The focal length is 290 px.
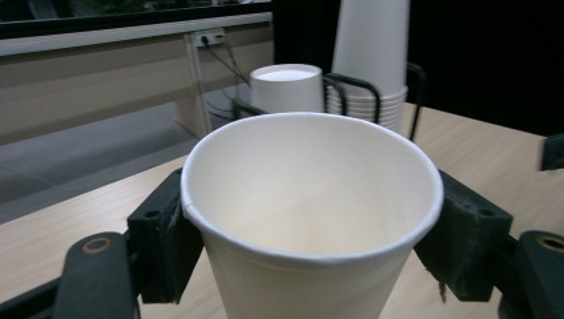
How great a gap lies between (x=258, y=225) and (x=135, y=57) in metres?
1.511

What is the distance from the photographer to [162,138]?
1859 millimetres

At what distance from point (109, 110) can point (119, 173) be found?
13.65 inches

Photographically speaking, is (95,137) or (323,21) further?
(95,137)

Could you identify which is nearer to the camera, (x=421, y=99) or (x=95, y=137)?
(x=421, y=99)

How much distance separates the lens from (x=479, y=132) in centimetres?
42.6

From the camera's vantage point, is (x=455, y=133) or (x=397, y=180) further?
(x=455, y=133)

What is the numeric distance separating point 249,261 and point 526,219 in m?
0.322

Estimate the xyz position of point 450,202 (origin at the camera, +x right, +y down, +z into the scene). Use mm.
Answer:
(41, 11, 70)

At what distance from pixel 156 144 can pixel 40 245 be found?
163.1cm

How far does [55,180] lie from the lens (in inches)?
59.01

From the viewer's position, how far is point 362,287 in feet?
0.197

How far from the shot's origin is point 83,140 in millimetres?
1888

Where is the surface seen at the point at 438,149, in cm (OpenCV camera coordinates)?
(21.2, -1.4, 39.0)

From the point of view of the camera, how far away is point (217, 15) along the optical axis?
1111 millimetres

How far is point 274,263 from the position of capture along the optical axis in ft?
0.176

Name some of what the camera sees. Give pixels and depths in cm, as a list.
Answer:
- cup [313, 219]: 11.1 cm

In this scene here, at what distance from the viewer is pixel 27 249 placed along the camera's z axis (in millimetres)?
274
